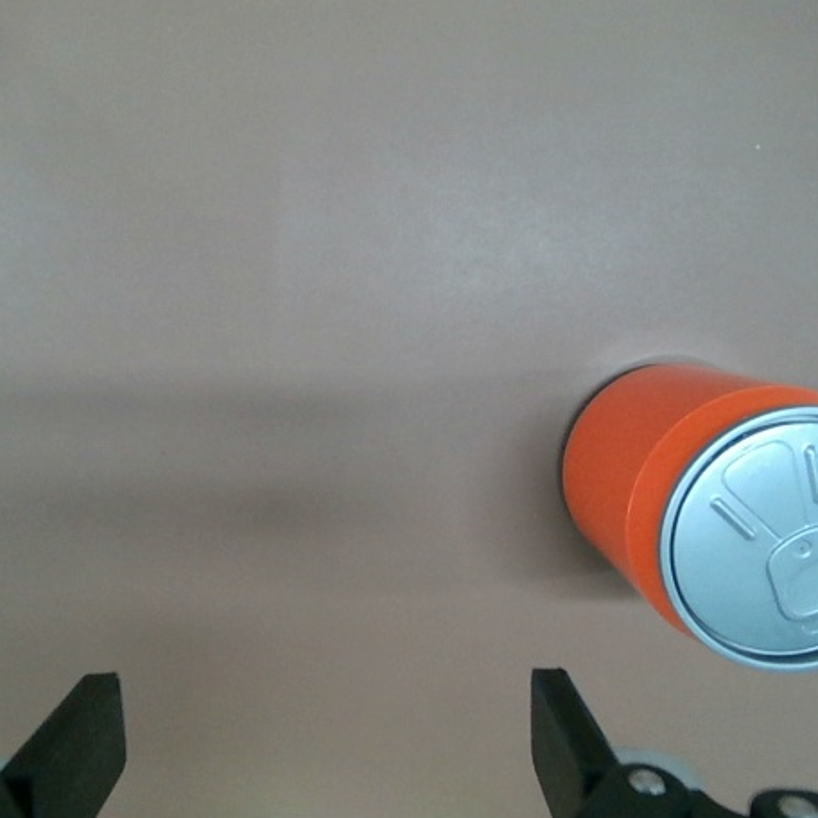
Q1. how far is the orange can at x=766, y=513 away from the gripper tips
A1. Approximately 0.339 meters

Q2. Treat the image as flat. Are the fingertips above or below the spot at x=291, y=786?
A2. Above

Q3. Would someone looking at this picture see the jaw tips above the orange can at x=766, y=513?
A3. No

